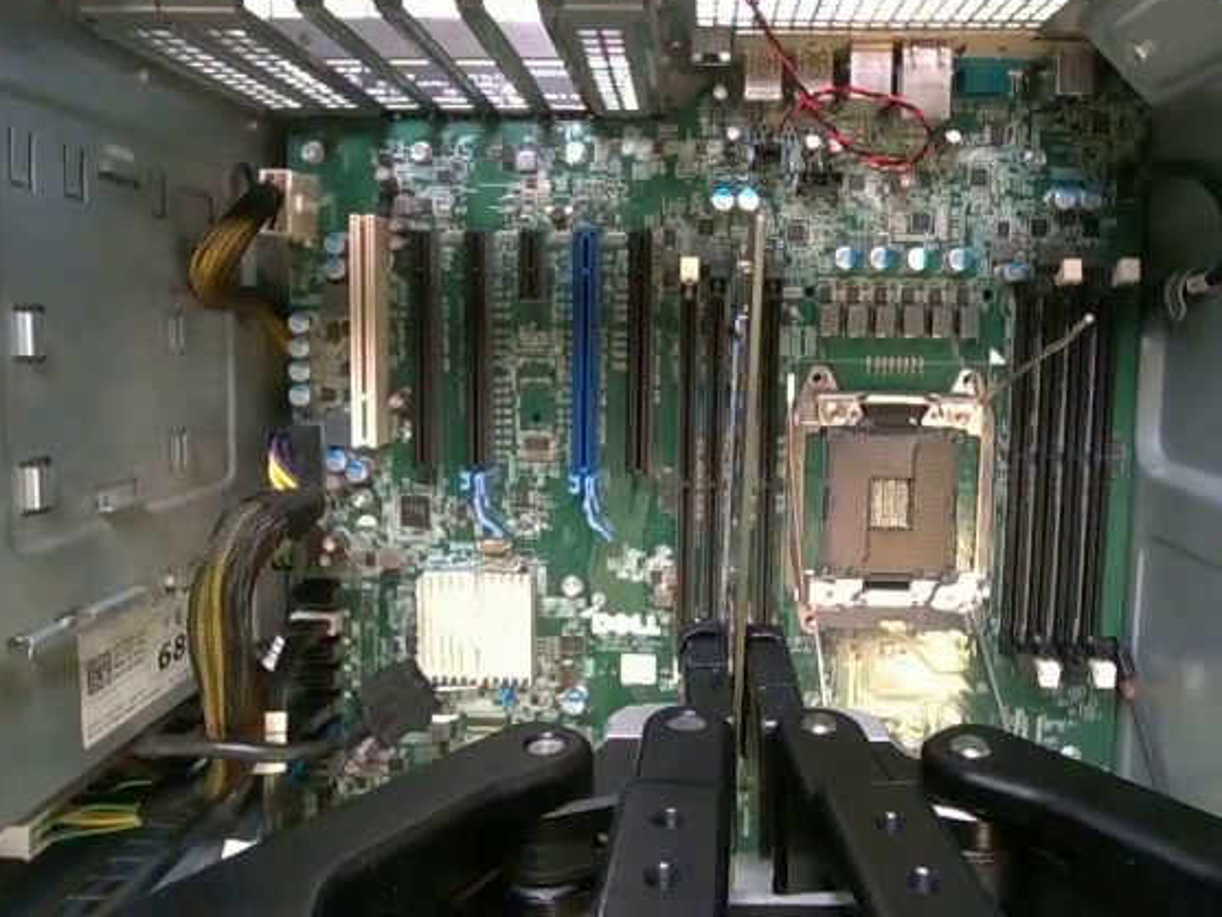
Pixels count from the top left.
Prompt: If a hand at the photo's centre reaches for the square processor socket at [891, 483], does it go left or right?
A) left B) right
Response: B) right

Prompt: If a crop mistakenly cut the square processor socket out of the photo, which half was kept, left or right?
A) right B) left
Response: B) left

